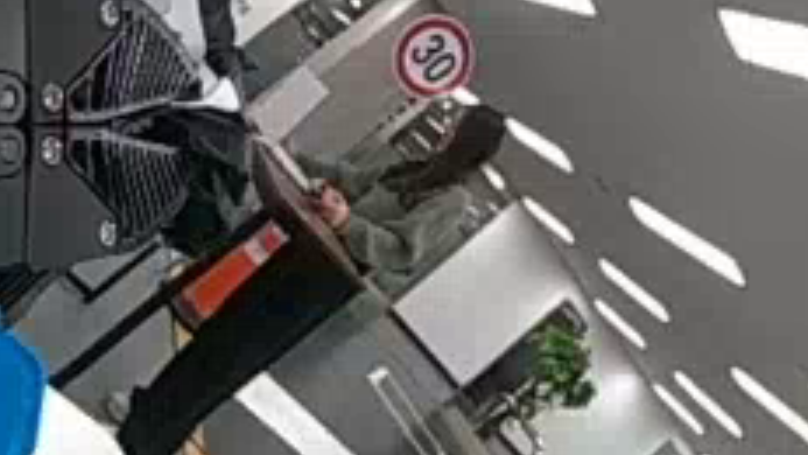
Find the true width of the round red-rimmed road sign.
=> In reality, the round red-rimmed road sign is 0.40 metres wide.
